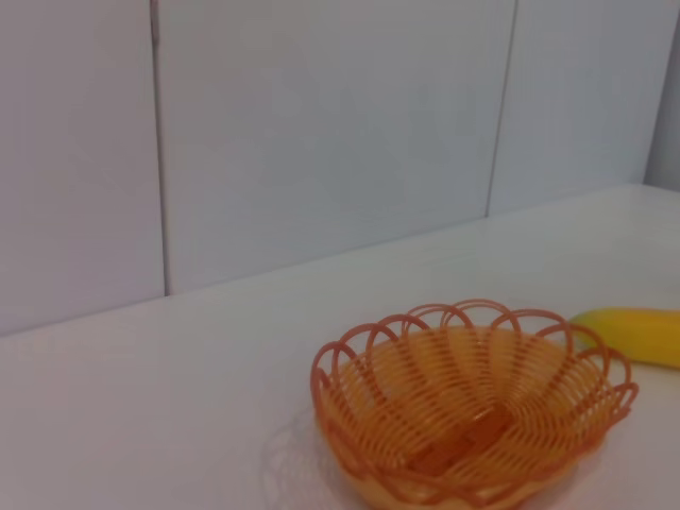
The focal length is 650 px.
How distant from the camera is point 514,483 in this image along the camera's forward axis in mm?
255

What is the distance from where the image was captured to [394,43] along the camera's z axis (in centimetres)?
54.5

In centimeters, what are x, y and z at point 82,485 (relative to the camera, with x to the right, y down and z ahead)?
(-11.4, 10.3, 29.7)

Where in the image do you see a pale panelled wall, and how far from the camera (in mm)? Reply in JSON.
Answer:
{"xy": [320, 139], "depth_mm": 529}

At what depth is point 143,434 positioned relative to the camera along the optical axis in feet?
1.096

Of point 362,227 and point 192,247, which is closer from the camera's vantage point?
point 192,247

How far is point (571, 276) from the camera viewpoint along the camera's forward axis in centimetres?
56.6

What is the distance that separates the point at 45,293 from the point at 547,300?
369 mm

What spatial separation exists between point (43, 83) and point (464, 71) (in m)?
0.382

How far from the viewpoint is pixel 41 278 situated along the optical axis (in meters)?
0.422

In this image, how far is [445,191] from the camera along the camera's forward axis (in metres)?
0.662

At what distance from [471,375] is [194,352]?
173 mm

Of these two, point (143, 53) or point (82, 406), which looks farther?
point (143, 53)

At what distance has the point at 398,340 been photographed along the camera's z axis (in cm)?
36.4

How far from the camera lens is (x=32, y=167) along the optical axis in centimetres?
39.4

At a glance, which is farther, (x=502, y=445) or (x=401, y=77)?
(x=401, y=77)

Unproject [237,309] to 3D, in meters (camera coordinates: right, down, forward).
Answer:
(-0.070, 0.038, 0.475)

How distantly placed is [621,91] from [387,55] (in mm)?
415
